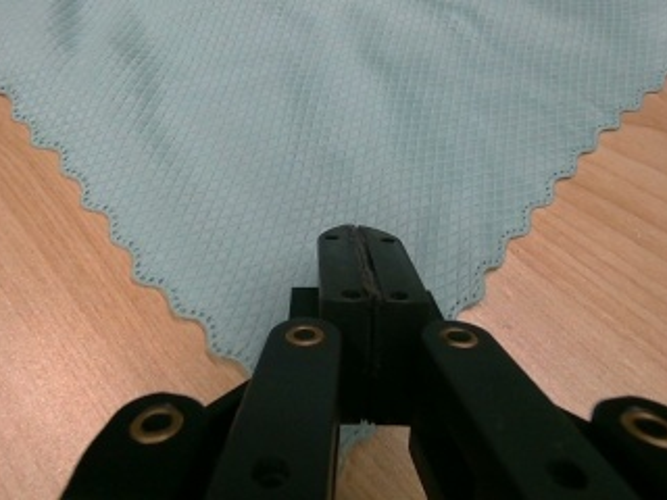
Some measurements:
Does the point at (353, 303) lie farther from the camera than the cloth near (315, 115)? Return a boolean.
false
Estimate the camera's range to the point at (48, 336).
10.4 centimeters
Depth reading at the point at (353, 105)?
14.3 centimeters
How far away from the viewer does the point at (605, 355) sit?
11.1 centimeters
